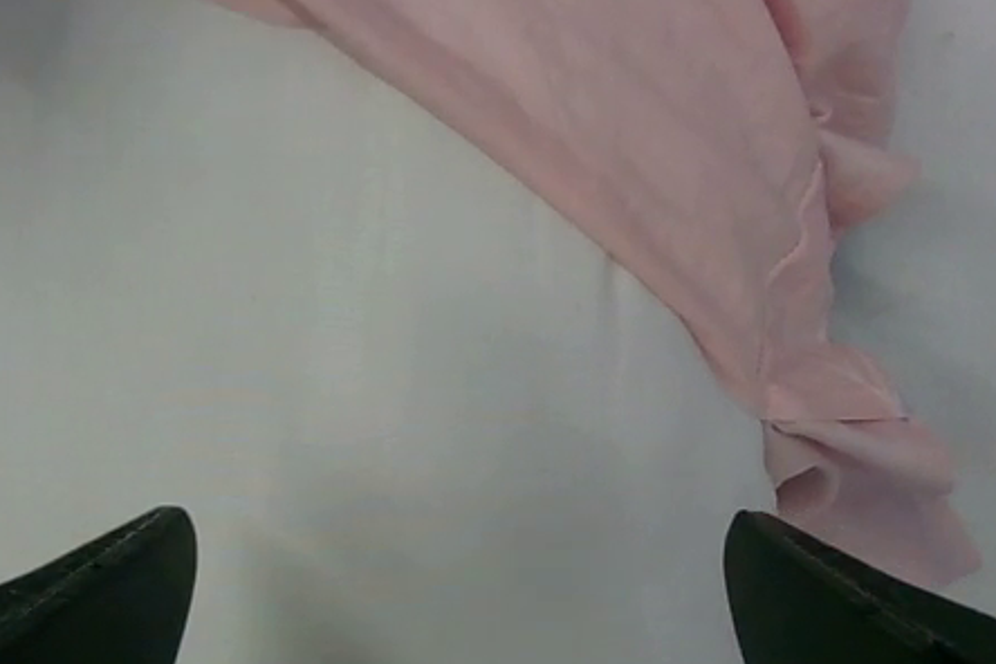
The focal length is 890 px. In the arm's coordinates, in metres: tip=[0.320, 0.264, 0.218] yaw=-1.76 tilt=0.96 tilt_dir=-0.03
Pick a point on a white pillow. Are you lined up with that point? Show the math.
White pillow: pixel (158, 259)
Going straight down, the gripper lands at: (498, 503)
Offset right in the image: about -0.075 m
Offset up in the image: about 0.056 m
Image right, in the arm's axes = (cos(yaw), sin(yaw)) = (cos(-1.76), sin(-1.76)) = (-0.188, -0.982)
Image up, in the arm's axes = (-sin(yaw), cos(yaw)) = (0.982, -0.188)
Move = offset right * image right + offset up * image up = -0.075 * (-0.188, -0.982) + 0.056 * (0.982, -0.188) = (0.069, 0.063) m
Target = tip + move = (0.320, 0.264) + (0.069, 0.063) = (0.389, 0.327) m
Distance to move = sqrt(0.069^2 + 0.063^2) = 0.093 m
Lined up (within 0.02 m)? 0.093 >= 0.02, so no
